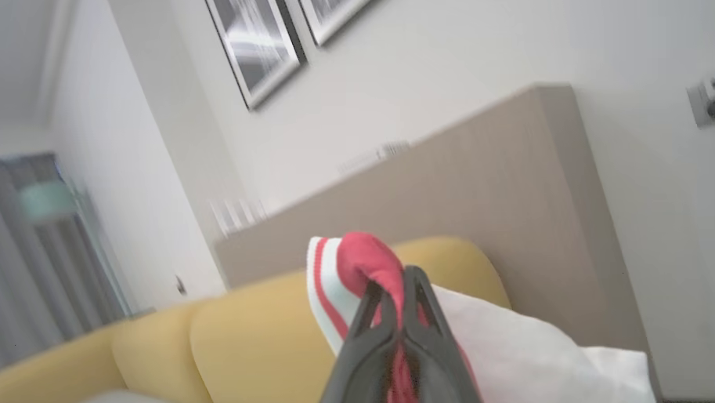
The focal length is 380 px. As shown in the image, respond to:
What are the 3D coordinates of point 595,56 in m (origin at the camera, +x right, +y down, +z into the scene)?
(0.539, -0.332, 0.849)

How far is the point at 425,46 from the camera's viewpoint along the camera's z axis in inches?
44.90

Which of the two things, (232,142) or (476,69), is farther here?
(232,142)

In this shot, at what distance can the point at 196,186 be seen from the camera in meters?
1.799

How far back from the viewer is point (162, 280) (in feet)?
7.440

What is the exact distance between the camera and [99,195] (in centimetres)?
261.8

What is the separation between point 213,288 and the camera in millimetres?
1841

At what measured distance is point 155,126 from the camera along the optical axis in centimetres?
179.2

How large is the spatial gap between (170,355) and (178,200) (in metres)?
0.692

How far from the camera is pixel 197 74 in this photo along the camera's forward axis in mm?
1987

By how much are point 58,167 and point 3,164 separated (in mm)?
322

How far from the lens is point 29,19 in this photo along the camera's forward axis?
220.5 cm

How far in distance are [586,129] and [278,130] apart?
1.180 metres

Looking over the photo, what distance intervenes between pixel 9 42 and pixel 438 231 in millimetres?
2694

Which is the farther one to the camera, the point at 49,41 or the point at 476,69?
the point at 49,41

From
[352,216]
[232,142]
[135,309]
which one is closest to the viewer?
[352,216]

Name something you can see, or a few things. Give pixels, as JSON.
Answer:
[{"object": "garment", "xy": [345, 277]}]

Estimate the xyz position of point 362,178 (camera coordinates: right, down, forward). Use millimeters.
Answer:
(15, -61, 1063)
